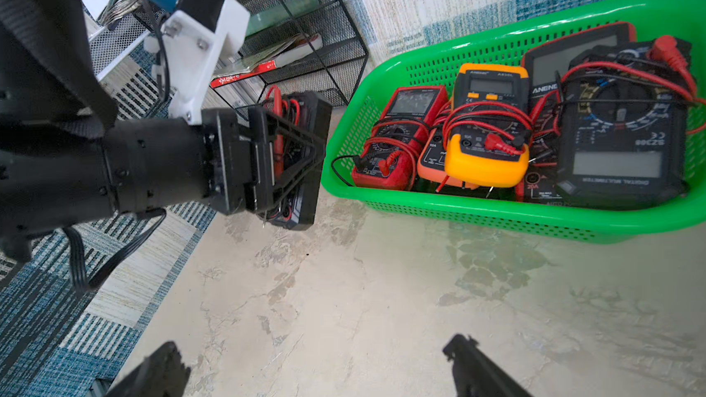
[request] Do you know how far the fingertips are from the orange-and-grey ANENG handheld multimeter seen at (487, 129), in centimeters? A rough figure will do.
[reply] 26 cm
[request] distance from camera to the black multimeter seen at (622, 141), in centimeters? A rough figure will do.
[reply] 21 cm
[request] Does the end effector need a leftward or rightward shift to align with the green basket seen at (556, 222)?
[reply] right
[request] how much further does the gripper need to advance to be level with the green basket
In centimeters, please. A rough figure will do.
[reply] 13 cm
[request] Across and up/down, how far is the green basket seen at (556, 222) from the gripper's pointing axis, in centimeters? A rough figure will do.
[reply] right: 19 cm, down: 3 cm
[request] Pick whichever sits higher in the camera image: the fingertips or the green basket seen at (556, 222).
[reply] the green basket seen at (556, 222)
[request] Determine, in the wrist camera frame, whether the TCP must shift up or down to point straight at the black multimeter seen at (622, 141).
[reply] up
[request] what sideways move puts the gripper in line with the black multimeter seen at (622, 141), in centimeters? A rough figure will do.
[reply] right: 23 cm
